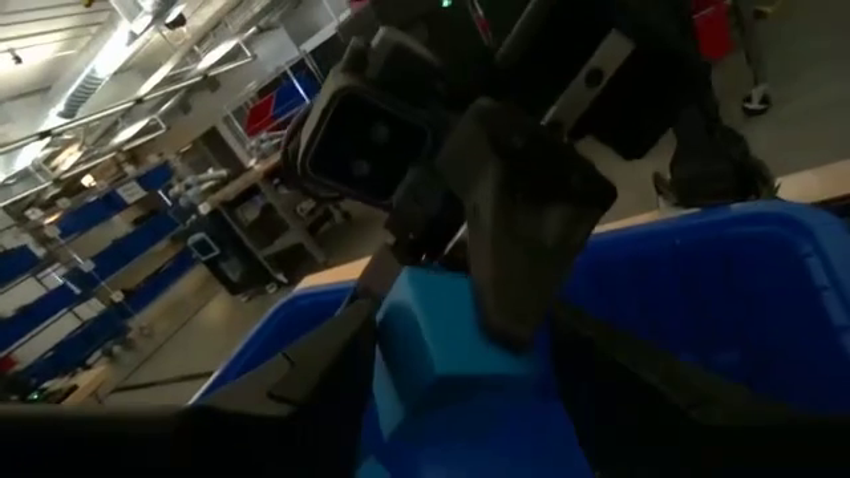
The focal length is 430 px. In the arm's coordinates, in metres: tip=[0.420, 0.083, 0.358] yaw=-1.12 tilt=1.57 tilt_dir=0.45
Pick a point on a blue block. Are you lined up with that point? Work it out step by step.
Blue block: pixel (441, 364)
Where the gripper would land if lowered straight down: (467, 317)
Gap right in the image: about -0.006 m
Gap up in the image: about -0.022 m
Image right, in the arm's axes = (cos(yaw), sin(yaw)) = (cos(-1.12), sin(-1.12)) = (0.436, -0.900)
Image up, in the arm's axes = (-sin(yaw), cos(yaw)) = (0.900, 0.436)
Move = gap right * image right + gap up * image up = -0.006 * (0.436, -0.900) + (-0.022) * (0.900, 0.436) = (-0.022, -0.004) m
New position = tip + move = (0.420, 0.083) + (-0.022, -0.004) = (0.398, 0.079) m
Distance to move = sqrt((-0.022)^2 + (-0.004)^2) = 0.022 m
Lined up (within 0.02 m)? 0.022 >= 0.02, so no
